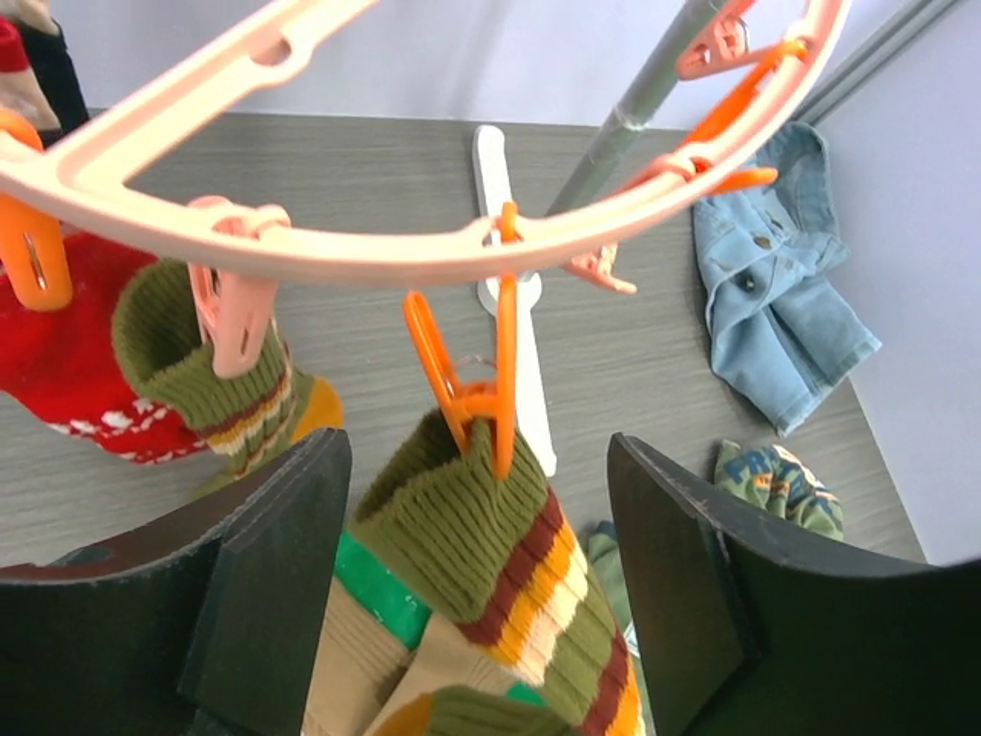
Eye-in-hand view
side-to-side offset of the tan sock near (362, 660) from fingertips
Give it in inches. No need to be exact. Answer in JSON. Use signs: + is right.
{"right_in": -4}
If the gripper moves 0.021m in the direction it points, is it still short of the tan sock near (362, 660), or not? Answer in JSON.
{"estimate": true}
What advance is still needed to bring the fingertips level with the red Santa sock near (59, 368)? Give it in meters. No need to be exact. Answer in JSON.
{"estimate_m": 0.06}
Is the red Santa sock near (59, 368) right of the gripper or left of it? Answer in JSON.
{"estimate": "left"}
